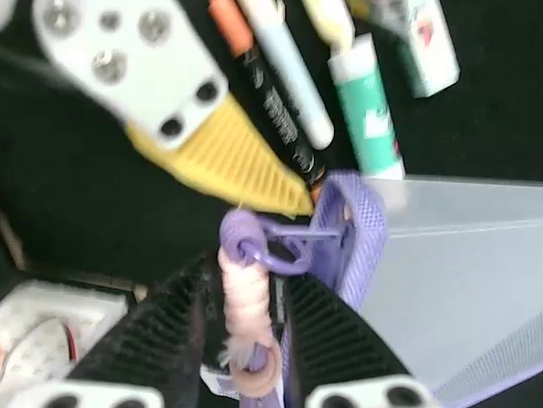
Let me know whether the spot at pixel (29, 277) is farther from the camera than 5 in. Yes
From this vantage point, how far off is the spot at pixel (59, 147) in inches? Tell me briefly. The camera is 8.1 in from the spot at pixel (59, 147).
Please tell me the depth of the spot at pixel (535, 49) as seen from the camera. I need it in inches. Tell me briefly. 8.7 in from the camera.
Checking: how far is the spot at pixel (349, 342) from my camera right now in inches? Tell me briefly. Somewhere near 3.6 in.
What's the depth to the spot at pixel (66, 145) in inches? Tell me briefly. Around 8.1 in.
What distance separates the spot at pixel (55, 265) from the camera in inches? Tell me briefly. 8.7 in, roughly.
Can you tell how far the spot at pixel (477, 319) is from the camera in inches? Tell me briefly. The depth is 10.6 in.
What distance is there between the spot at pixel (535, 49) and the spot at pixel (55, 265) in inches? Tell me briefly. approx 11.0 in
